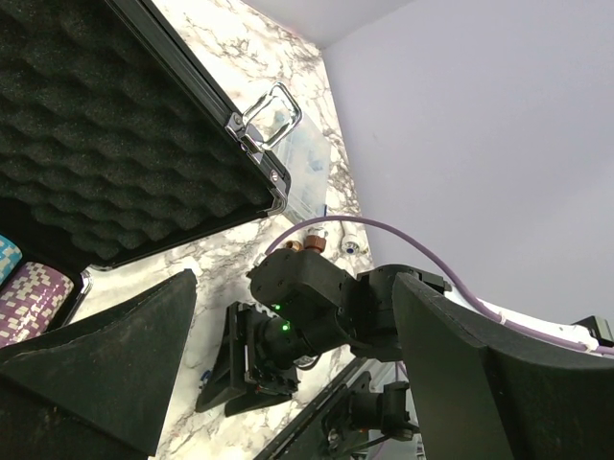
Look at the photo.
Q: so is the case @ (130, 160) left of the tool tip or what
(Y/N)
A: Y
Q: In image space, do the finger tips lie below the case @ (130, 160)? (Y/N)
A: Y
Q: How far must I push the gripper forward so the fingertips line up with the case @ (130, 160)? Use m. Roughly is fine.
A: 0.11 meters
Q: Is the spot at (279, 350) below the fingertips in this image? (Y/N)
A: Y
